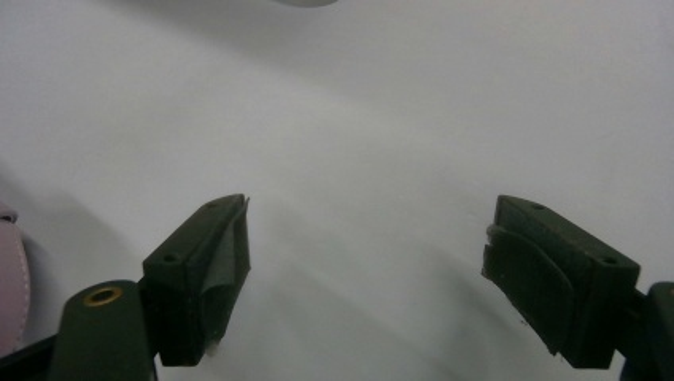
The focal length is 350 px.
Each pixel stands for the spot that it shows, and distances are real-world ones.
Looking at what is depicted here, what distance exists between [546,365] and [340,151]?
10.3 centimetres

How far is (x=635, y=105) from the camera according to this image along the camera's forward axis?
0.534ft

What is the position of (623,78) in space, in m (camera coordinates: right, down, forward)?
(0.145, -0.056, 0.173)

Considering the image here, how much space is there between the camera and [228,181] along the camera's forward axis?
140 mm

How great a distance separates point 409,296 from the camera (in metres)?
0.12

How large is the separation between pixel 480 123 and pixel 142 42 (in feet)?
0.60

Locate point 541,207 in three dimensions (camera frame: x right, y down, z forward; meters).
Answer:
(0.050, 0.004, 0.085)

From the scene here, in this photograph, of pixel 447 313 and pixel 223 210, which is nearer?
pixel 223 210

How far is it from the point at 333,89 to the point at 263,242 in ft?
0.28

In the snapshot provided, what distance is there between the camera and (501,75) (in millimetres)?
174

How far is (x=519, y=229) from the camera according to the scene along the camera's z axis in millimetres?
83

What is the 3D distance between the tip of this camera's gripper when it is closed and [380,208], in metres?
0.02

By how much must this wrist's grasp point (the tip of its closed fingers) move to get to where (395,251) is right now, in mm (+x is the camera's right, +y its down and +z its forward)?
(12, 16, 12)

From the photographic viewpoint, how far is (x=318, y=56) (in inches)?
7.16

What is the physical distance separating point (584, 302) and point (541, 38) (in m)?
0.18

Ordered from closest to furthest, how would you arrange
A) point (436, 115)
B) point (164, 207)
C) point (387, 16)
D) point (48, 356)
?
point (48, 356), point (164, 207), point (436, 115), point (387, 16)

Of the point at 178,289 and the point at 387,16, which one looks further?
the point at 387,16

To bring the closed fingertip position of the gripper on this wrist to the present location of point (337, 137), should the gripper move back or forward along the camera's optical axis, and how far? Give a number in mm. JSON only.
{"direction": "forward", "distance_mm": 40}

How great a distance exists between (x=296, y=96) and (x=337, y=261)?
8.5 centimetres

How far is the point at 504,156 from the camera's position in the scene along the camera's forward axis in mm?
147

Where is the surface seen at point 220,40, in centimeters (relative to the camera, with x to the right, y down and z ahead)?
(-6.4, -8.2, 18.9)

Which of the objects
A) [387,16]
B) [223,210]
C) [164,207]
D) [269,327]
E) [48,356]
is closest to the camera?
[48,356]

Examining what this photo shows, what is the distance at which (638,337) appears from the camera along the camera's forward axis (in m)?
0.06

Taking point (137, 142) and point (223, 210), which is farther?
point (137, 142)

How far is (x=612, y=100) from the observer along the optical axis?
16.4 cm

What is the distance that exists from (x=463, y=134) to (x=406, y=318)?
0.09 metres

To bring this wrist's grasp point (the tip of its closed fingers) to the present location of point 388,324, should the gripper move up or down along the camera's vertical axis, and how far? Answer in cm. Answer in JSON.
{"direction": "down", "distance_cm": 3.7}
